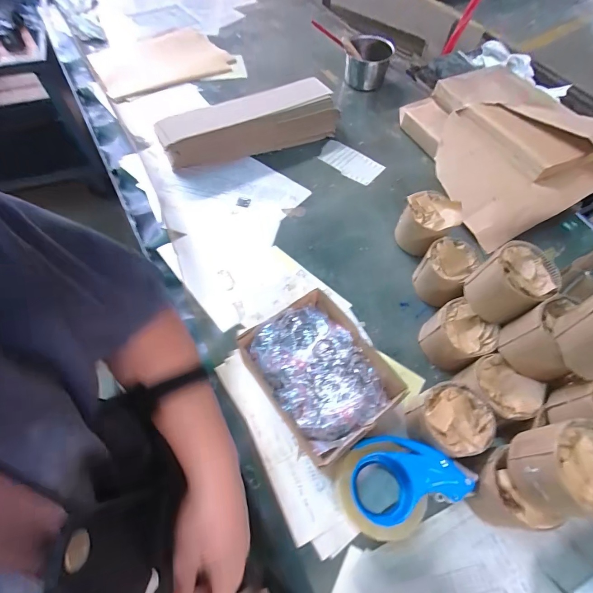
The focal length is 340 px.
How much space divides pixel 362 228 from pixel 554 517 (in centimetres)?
51.6

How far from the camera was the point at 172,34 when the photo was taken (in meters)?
0.99

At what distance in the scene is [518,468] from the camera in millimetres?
406

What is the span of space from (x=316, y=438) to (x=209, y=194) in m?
0.53

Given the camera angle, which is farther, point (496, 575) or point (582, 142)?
point (582, 142)

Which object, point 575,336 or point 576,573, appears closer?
point 575,336

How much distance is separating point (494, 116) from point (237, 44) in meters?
0.80

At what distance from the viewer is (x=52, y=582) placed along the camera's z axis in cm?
14.3

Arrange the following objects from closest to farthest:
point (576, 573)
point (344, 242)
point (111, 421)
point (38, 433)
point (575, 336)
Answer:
point (38, 433), point (111, 421), point (575, 336), point (576, 573), point (344, 242)

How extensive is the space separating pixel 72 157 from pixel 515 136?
1692 millimetres

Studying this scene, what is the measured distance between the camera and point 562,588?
1.369 ft

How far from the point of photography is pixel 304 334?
0.49 meters

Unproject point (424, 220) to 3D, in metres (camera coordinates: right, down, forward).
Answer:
(0.227, -0.135, 0.605)

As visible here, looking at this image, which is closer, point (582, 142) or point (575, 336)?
point (575, 336)

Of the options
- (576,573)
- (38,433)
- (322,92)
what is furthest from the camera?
(322,92)

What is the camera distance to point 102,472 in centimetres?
20.4

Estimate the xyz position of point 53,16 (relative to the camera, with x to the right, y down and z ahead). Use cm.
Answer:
(-71.5, -82.1, 100.0)

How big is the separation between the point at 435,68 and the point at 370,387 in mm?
982

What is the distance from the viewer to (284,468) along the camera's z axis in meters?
0.47

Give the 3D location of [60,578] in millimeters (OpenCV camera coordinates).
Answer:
(-101, 121, 146)

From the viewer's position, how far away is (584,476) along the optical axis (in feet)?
1.16

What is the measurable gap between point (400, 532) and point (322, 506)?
0.10 meters

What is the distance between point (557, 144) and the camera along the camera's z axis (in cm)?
71.5
